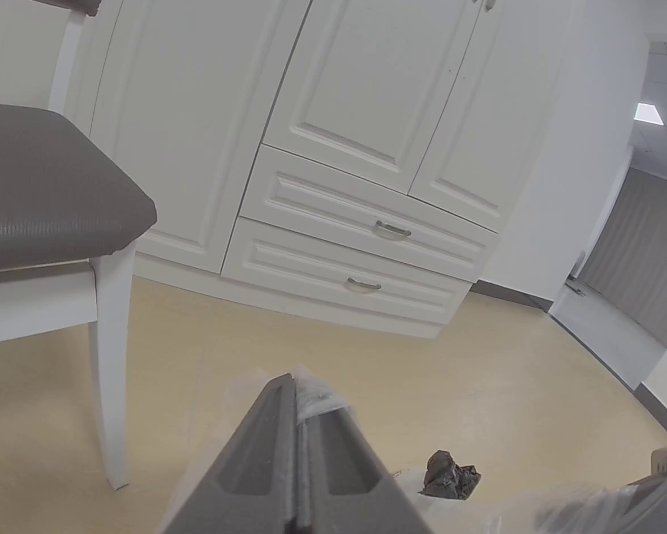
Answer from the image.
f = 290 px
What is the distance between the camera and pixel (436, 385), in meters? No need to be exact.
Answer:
0.85 m, roughly.
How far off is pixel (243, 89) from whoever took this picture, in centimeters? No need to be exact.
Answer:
53 cm.
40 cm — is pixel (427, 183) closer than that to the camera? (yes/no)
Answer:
no
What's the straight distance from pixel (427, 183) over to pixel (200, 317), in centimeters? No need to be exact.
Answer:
I'd say 69 cm.
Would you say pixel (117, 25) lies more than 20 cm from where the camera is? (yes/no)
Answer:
yes
